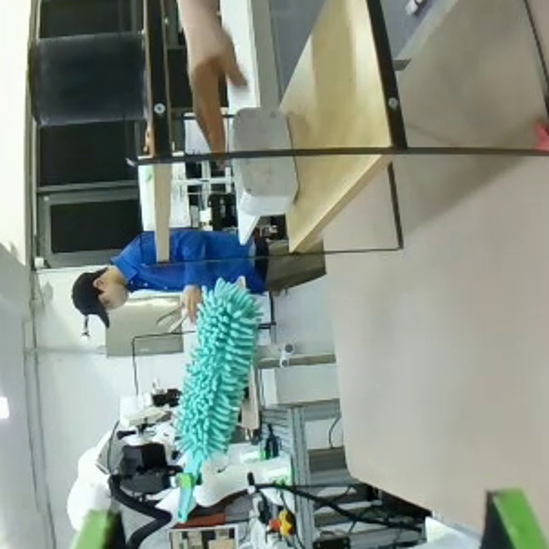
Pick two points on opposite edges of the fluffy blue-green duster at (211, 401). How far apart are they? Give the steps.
True size ≈ 8.5 cm
Endpoints: (183, 395), (238, 407)
Size in the image = √((238 − 183)² + (407 − 395)²) = 56 px
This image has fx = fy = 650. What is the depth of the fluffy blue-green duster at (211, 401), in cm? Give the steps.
Distance = focal length × true size ÷ size in the image = 650 × 8.5 ÷ 56 = 98.7 cm
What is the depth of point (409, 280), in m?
0.88
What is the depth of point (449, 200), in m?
0.73
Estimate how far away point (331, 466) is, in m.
2.56
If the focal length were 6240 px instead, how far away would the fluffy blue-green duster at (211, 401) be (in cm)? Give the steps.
Distance = focal length × true size ÷ size in the image = 6240 × 8.5 ÷ 56 = 947.1 cm
